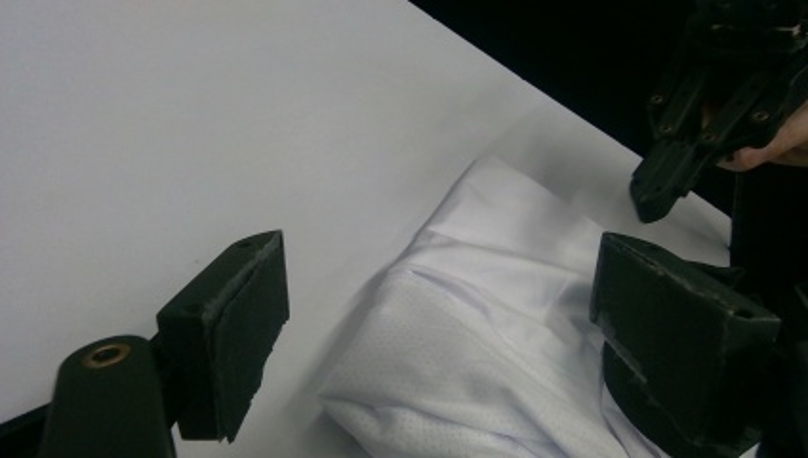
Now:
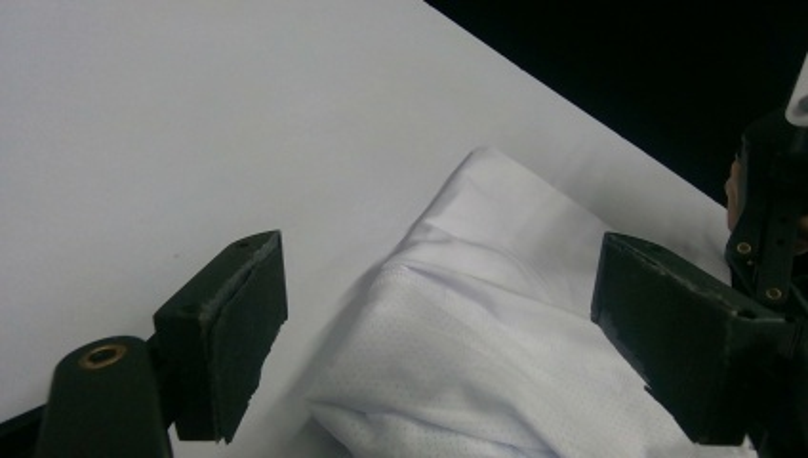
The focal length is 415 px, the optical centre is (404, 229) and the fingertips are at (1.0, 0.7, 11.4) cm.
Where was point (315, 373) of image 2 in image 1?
[327, 369]
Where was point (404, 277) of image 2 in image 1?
[409, 281]
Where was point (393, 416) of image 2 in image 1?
[400, 410]
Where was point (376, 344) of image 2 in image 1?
[383, 342]
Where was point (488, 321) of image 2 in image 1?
[489, 322]
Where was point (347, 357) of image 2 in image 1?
[356, 355]
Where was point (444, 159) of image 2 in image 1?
[448, 168]
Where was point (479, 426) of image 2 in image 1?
[481, 418]
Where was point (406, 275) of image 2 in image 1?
[411, 279]
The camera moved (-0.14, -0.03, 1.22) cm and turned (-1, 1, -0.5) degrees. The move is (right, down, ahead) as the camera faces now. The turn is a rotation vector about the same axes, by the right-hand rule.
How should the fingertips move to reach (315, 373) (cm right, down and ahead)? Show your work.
Same point in image 1: (327, 369)
Lens distortion: small
Corrected for the turn = (327, 369) rotated by (1, -1, 0.5) degrees = (319, 361)
Parallax in y = 361 - 373 = -12 px
Pixels from centre = 361 - 229 = 132 px
Depth = (focal length × move down - pixels from centre × move ahead) / parallax = (415 × (-0.03) - 132 × 1.22) / (-12) = (-12.45 - 161.04) / (-12) = -173.49 / (-12) = 14.5 cm
Right of the camera = (x - centre x) × depth / focal length = (315 - 404) × 14.5 / 415 = -3.1 cm
Down from the camera = (y - centre y) × depth / focal length = (373 - 229) × 14.5 / 415 = 5.0 cm
From the fingertips = (right, down, depth) - fingertips = (-3.1, 5.0, 14.5) - (1.0, 0.7, 11.4) = (-4.1, 4.3, 3.1) cm
Is that point where the fingertips would close? no
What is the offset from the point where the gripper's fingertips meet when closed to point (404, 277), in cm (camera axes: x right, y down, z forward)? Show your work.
Same point in image 1: (409, 281)
Lens distortion: small
Corrected for the turn = (409, 281) rotated by (1, -1, 0.5) degrees = (401, 274)
Parallax in x = 401 - 404 = -3 px, too small to triangulate
Depth ≈ 17.4 cm
Right of the camera = (x - centre x) × depth / focal length = (404 - 404) × 17.4 / 415 = 0.0 cm
Down from the camera = (y - centre y) × depth / focal length = (277 - 229) × 17.4 / 415 = 2.0 cm
From the fingertips = (right, down, depth) - fingertips = (0.0, 2.0, 17.4) - (1.0, 0.7, 11.4) = (-1.0, 1.3, 6.0) cm
Is that point where the fingertips would close? no
